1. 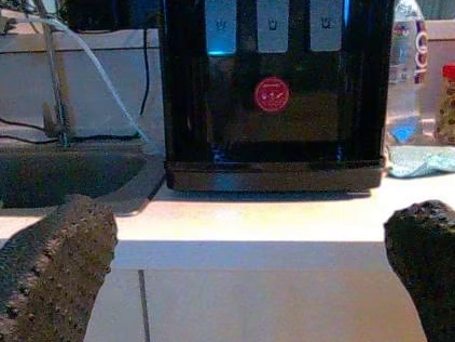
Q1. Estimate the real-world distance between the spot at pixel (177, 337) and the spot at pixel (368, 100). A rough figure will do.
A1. approx. 35 cm

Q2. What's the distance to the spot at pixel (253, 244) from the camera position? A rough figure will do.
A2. approx. 43 cm

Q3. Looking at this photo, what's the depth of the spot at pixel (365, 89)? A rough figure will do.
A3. approx. 53 cm

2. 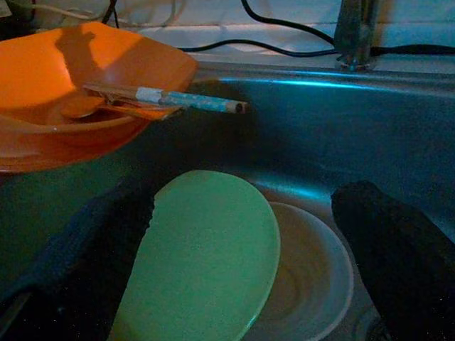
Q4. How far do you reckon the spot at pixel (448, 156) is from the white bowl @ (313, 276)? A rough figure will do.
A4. approx. 18 cm

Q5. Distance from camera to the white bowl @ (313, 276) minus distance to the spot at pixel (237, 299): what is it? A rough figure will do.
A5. approx. 8 cm

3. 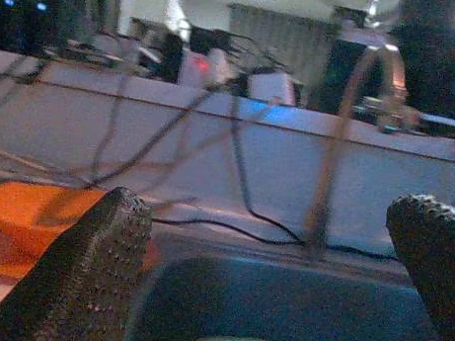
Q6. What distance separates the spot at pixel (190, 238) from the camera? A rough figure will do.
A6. approx. 63 cm

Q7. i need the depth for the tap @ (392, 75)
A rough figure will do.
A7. approx. 45 cm

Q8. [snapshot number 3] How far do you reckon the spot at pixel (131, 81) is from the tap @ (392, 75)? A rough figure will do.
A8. approx. 39 cm

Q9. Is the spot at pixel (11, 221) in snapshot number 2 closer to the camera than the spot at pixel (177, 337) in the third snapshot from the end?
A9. yes

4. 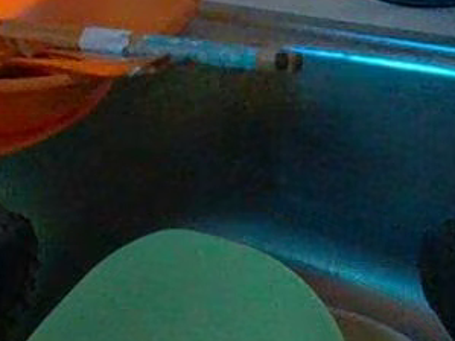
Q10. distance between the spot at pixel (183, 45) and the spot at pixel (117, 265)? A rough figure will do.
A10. approx. 18 cm

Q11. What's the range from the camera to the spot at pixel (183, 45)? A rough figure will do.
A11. approx. 22 cm

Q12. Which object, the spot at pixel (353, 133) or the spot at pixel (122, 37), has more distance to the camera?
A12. the spot at pixel (353, 133)

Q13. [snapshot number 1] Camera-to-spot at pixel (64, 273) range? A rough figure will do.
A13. approx. 8 cm

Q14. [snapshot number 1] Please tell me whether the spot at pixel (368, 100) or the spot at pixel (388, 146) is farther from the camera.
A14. the spot at pixel (388, 146)

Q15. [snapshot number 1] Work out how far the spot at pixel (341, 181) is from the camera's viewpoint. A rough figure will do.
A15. approx. 53 cm

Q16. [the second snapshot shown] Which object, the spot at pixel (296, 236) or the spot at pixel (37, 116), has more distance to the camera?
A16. the spot at pixel (296, 236)

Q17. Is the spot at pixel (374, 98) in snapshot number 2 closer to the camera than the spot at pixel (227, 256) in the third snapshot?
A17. yes

